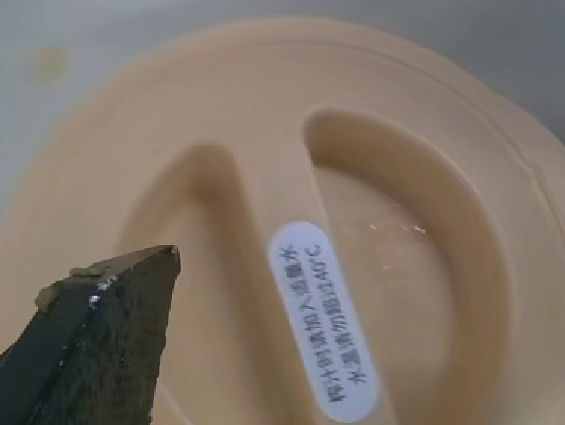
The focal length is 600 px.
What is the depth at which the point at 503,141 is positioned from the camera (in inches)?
5.08

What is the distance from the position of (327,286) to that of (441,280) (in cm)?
2.9

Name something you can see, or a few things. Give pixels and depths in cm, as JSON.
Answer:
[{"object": "flat cream-yellow lid", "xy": [298, 310], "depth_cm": 11.2}]

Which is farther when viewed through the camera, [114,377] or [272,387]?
[272,387]

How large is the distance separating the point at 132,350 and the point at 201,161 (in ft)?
0.163

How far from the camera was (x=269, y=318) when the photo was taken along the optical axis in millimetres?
117

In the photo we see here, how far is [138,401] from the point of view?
83mm

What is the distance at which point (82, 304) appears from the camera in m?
0.073

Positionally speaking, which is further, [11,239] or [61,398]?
[11,239]

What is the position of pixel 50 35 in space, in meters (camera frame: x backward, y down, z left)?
(-0.149, -0.043, 0.056)

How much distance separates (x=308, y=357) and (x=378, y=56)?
0.229 feet

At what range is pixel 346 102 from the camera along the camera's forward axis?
0.418 ft

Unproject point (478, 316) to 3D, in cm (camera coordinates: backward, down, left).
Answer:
(-12.1, 2.2, -4.1)

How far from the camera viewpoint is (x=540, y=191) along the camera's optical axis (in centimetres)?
12.7

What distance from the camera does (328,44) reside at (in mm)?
136

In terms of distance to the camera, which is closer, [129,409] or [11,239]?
[129,409]

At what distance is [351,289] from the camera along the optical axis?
0.125 metres
